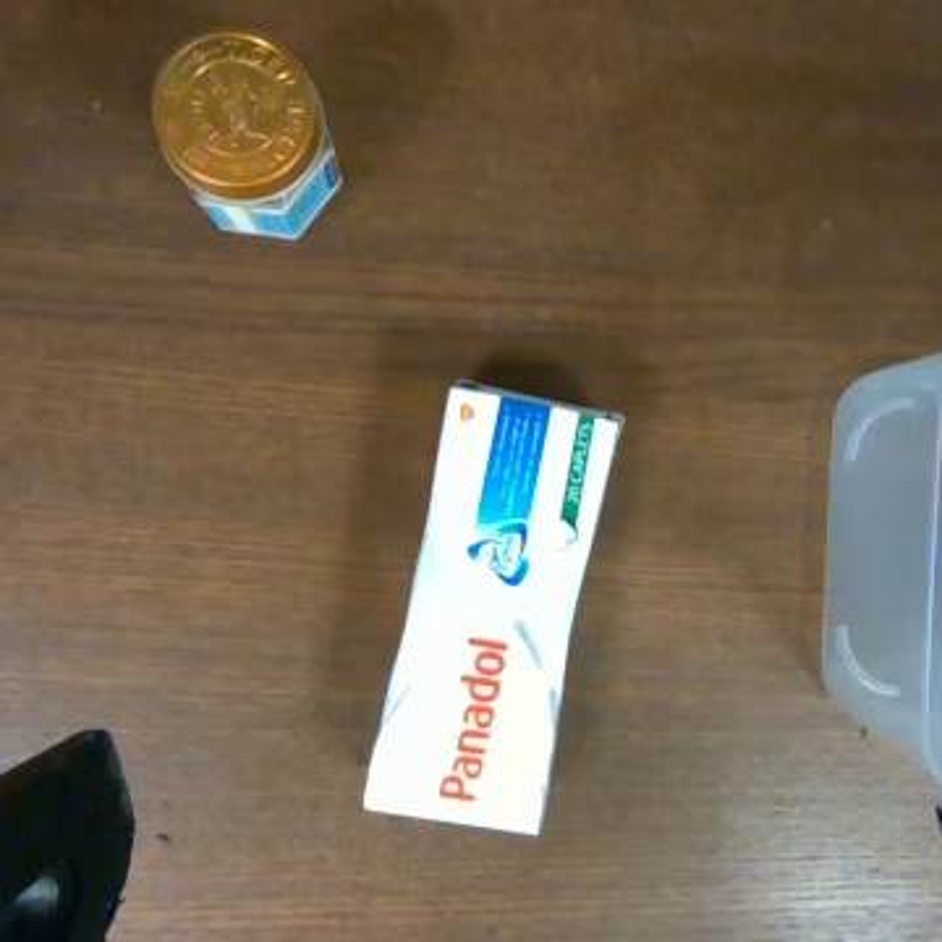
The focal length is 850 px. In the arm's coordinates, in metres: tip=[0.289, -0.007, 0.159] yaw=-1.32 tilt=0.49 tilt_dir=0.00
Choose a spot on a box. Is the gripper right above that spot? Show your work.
Box: at (467, 744)
Where the gripper would land: (478, 603)
Error right in the image: about -0.003 m
Error up in the image: about -0.039 m
Image right, in the arm's axes = (cos(yaw), sin(yaw)) = (cos(-1.32), sin(-1.32)) = (0.248, -0.969)
Image up, in the arm's axes = (-sin(yaw), cos(yaw)) = (0.969, 0.248)
Move = error right * image right + error up * image up = -0.003 * (0.248, -0.969) + (-0.039) * (0.969, 0.248) = (-0.039, -0.007) m
Target = tip + move = (0.289, -0.007) + (-0.039, -0.007) = (0.250, -0.014) m
Distance to move = sqrt((-0.039)^2 + (-0.007)^2) = 0.040 m
Lined up (within 0.02 m)? 0.040 >= 0.02, so no
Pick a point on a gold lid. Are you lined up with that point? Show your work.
Gold lid: at (239, 116)
Where the gripper would land: (478, 603)
Error right in the image: about -0.061 m
Error up in the image: about 0.122 m
Image right, in the arm's axes = (cos(yaw), sin(yaw)) = (cos(-1.32), sin(-1.32)) = (0.248, -0.969)
Image up, in the arm's axes = (-sin(yaw), cos(yaw)) = (0.969, 0.248)
Move = error right * image right + error up * image up = -0.061 * (0.248, -0.969) + 0.122 * (0.969, 0.248) = (0.103, 0.089) m
Target = tip + move = (0.289, -0.007) + (0.103, 0.089) = (0.392, 0.082) m
Distance to move = sqrt(0.103^2 + 0.089^2) = 0.136 m
Lined up (within 0.02 m)? 0.136 >= 0.02, so no
